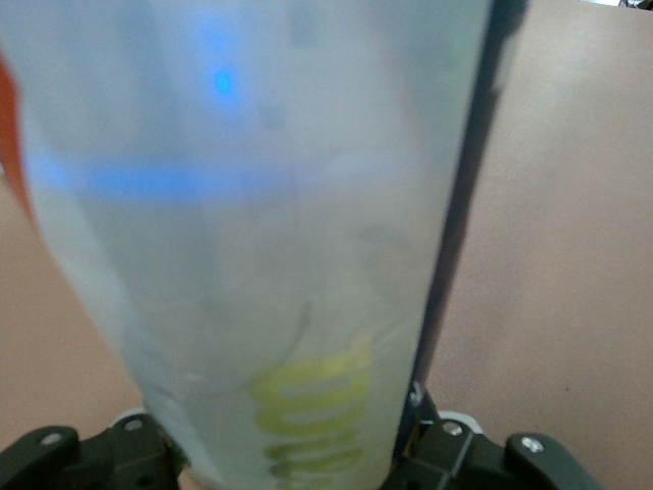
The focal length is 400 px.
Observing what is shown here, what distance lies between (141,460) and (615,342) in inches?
10.53

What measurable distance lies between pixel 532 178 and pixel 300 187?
1.015 feet

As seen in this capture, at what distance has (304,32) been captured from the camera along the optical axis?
11.8 cm

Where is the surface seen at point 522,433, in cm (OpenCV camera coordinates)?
(4.8, 4.6, 9.8)

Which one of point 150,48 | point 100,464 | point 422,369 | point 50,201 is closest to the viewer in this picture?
point 100,464

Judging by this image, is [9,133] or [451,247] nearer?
[9,133]

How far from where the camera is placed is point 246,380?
0.395 feet

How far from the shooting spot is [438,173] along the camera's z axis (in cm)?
18.1

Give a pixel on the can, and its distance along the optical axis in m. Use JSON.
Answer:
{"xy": [255, 225], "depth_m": 0.124}

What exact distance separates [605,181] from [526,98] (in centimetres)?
16.7

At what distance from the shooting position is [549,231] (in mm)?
312

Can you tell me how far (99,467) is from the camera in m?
0.09

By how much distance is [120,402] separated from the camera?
0.20 m

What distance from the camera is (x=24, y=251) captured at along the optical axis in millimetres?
275

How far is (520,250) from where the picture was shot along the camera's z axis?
29.5cm

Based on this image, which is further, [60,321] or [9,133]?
[60,321]

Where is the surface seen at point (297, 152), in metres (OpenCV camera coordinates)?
(-0.010, -0.030, 0.124)

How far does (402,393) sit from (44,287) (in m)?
0.24
